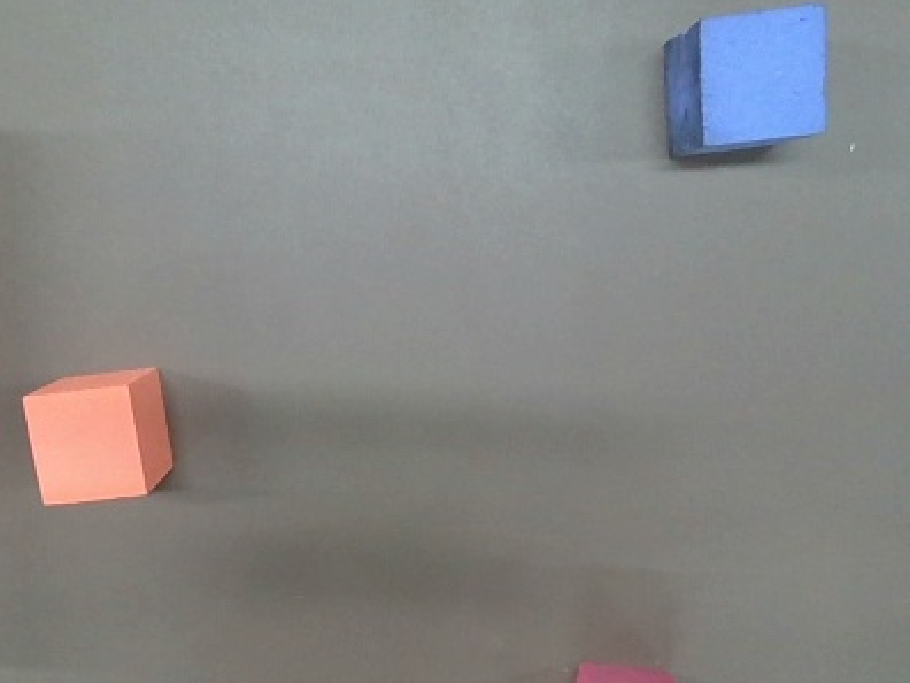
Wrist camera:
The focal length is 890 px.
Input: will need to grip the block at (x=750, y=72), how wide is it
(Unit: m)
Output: 0.077 m
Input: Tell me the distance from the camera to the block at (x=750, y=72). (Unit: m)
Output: 0.425 m
